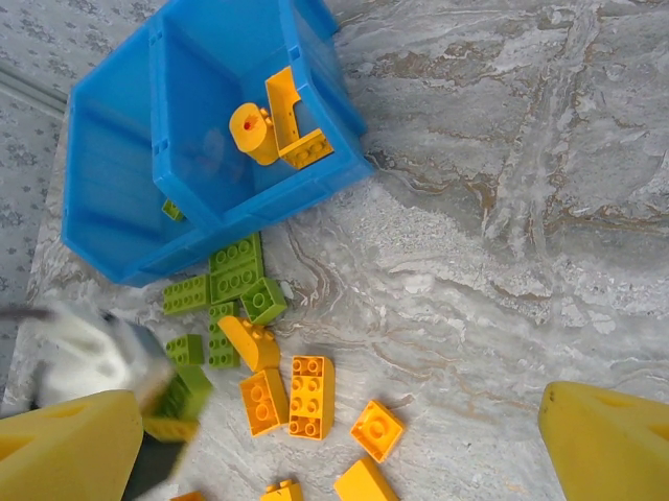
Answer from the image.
| depth of the lime green brick at (184, 401) (cm) | 31.3 |
| jaw tips to the small green lego at (263, 300) forward along the gripper's pointing direction (cm) | 24.8 |
| the lime green brick at (184, 401) left-right offset relative to the gripper (cm) | 11.7 to the left |
